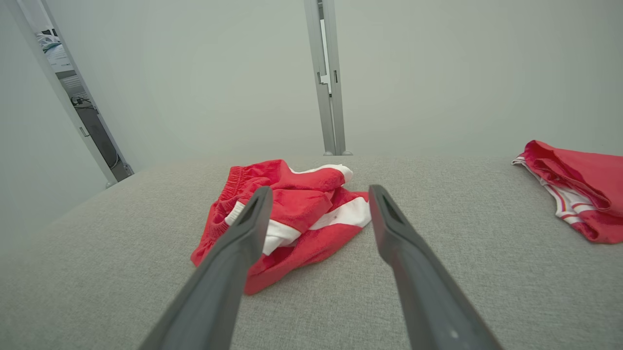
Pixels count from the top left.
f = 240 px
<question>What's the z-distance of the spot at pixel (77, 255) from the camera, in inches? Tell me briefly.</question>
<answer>In this image, the depth of the spot at pixel (77, 255) is roughly 13.2 in.</answer>
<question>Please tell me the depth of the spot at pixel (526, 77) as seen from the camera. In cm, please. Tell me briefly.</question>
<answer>Measured from the camera, the spot at pixel (526, 77) is 59.2 cm away.</answer>
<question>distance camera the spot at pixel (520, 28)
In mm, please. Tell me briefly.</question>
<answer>Looking through the camera, the spot at pixel (520, 28) is about 549 mm away.</answer>
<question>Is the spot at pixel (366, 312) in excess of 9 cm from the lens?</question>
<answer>Yep.</answer>
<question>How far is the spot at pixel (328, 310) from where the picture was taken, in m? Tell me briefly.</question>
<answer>The distance from the camera to the spot at pixel (328, 310) is 0.210 m.</answer>
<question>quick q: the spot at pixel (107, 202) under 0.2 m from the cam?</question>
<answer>Nope.</answer>
